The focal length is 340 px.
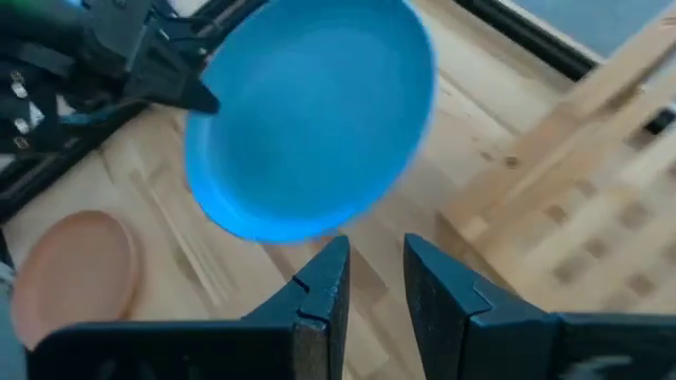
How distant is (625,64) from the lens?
0.222 meters

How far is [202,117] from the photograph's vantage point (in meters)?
0.286

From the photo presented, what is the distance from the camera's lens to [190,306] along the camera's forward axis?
0.421 m

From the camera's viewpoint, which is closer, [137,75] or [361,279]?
[137,75]

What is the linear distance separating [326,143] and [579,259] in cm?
17.4

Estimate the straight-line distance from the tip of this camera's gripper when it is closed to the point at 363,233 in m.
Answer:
0.293

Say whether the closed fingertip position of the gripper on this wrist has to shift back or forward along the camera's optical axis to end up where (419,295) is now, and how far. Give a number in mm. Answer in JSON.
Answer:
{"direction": "back", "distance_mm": 23}

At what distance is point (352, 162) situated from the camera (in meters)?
0.235

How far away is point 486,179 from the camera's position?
221 millimetres

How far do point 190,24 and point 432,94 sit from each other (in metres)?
0.472

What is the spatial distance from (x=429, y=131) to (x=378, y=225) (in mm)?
131

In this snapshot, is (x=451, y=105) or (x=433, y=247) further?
(x=451, y=105)

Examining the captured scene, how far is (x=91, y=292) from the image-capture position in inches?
17.90

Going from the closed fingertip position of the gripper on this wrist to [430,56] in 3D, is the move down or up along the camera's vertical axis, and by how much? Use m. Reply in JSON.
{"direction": "up", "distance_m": 0.100}

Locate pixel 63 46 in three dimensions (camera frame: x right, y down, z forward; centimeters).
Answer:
(-17.3, -8.9, 20.9)

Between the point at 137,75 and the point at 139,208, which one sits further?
the point at 139,208

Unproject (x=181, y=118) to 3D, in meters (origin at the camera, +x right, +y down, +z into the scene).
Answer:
(-0.248, -0.110, 0.517)

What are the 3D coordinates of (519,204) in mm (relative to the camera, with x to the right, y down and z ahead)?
(107, 8, 211)

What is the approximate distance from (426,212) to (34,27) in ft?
1.165

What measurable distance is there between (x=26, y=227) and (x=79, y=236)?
11.6 centimetres

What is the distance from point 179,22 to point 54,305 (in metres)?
0.437

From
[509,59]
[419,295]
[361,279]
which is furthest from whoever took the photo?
[509,59]

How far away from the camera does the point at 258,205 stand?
257 millimetres

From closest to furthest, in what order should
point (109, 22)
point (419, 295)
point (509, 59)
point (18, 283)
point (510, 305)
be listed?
1. point (510, 305)
2. point (419, 295)
3. point (109, 22)
4. point (509, 59)
5. point (18, 283)

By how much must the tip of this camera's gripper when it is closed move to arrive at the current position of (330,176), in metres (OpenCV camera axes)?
(-0.021, -0.029, 0.131)

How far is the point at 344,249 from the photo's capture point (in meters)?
0.092

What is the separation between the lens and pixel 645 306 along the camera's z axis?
0.594 ft
